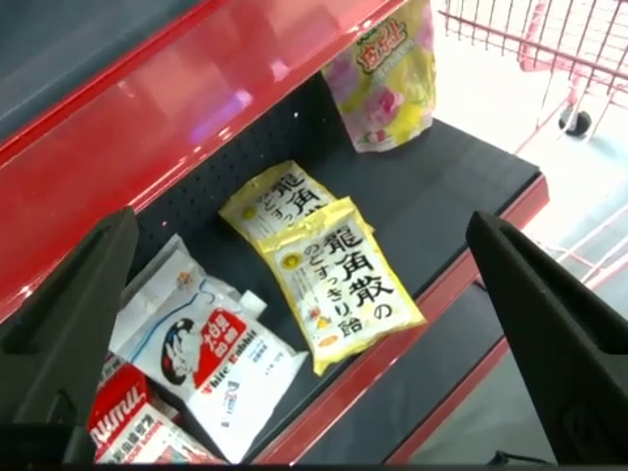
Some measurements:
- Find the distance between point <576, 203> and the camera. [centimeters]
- 111.0 centimeters
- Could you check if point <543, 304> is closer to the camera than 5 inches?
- Yes
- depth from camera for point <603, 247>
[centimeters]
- 103.6 centimeters
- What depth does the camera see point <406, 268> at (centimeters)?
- 53.3 centimeters
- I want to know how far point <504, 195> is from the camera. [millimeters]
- 565 millimeters
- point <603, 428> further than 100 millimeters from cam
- No
